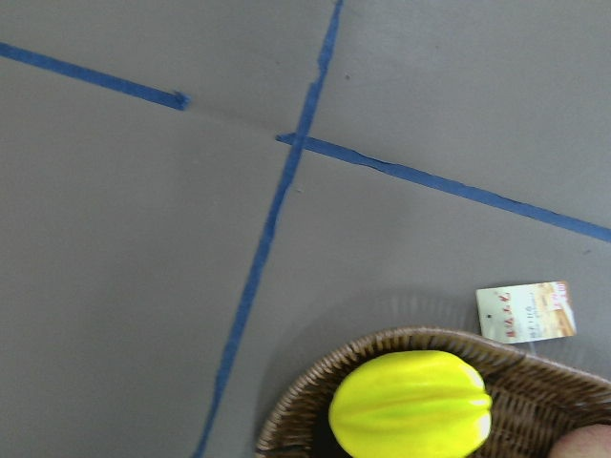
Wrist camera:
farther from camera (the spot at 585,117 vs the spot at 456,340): The spot at 585,117.
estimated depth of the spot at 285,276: 339 mm.
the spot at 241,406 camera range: 337 mm.
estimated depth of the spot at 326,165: 340 mm.
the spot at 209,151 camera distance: 337 mm.
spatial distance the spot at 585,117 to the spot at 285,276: 266 mm.
